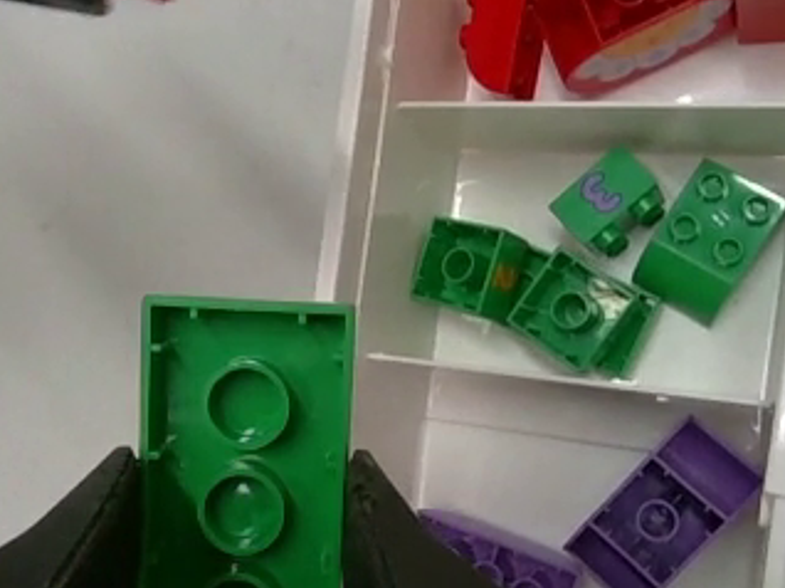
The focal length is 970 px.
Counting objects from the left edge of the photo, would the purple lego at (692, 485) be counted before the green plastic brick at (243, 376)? No
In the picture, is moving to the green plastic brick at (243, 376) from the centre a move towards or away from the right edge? Away from
